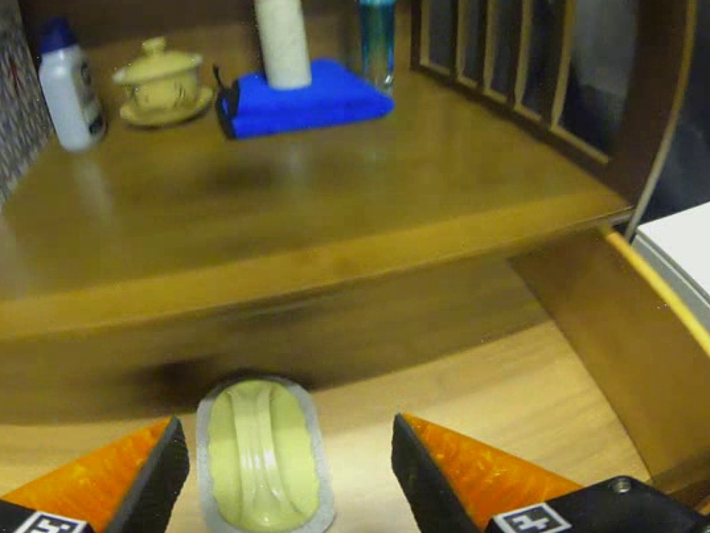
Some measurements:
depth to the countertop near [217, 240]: 22.1 cm
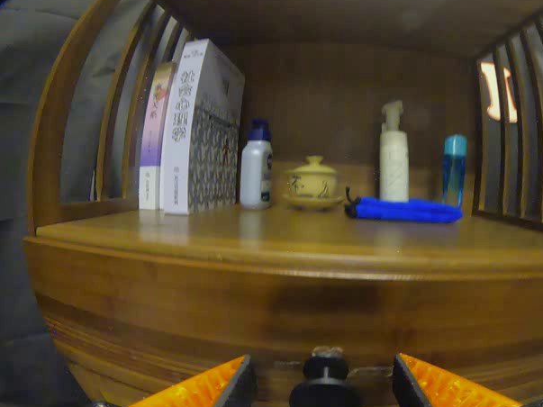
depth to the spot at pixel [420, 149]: 46.4 cm
